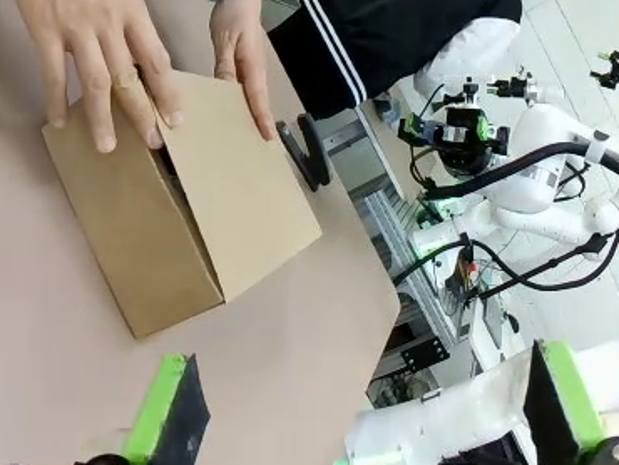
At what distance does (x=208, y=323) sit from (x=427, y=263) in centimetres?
142.4

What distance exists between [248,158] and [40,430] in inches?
12.02

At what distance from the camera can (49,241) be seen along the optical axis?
0.41m

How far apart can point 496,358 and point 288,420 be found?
1.79 m

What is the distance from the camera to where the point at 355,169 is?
2932 mm

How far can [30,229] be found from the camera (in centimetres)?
39.3

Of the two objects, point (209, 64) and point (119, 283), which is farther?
point (209, 64)

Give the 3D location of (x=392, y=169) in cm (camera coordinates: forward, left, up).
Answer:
(192.3, -26.6, 19.9)

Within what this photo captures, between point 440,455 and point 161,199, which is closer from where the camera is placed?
point 161,199

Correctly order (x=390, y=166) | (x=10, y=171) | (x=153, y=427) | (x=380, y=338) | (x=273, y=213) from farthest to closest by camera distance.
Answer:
1. (x=390, y=166)
2. (x=380, y=338)
3. (x=273, y=213)
4. (x=10, y=171)
5. (x=153, y=427)

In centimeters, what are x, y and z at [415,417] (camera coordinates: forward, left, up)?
(91.8, -16.5, -29.3)

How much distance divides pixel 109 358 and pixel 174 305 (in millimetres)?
62

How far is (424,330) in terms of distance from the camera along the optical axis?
6.974 feet

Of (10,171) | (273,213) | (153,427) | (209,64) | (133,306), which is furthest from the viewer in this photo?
(209,64)

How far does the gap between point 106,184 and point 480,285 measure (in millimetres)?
2282

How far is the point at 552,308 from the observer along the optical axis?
3.46 m

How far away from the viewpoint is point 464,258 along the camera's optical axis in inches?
92.20

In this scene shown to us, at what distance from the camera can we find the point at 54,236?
413 mm

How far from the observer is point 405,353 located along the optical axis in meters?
2.02

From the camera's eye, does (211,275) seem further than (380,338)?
No

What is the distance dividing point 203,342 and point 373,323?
439 mm

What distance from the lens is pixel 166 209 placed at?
41.7 cm

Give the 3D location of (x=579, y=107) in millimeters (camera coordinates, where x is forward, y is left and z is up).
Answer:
(3102, -1510, 673)
